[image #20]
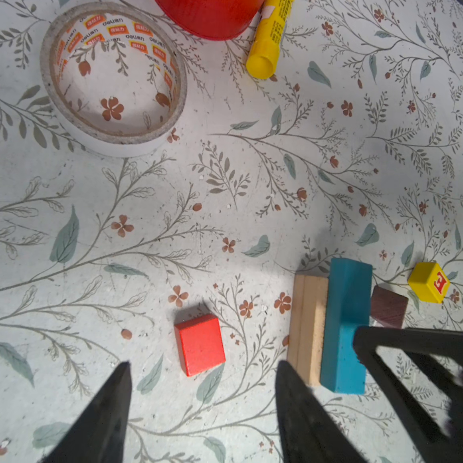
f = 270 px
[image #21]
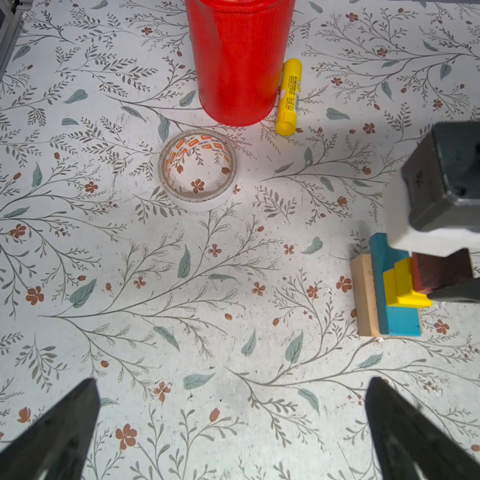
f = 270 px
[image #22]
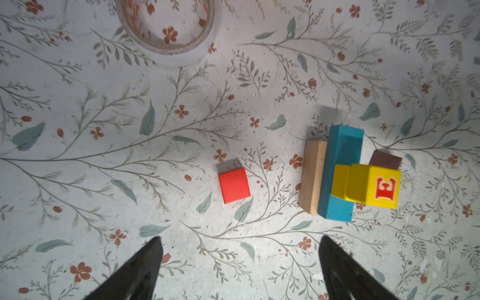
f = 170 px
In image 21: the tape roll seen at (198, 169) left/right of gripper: left
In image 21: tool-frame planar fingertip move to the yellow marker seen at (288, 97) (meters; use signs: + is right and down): +0.076, -0.085
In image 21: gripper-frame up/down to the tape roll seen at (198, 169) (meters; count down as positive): -0.011
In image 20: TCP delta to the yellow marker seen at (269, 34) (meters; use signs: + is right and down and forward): +0.059, -0.118, +0.202
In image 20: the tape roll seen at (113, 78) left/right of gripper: left
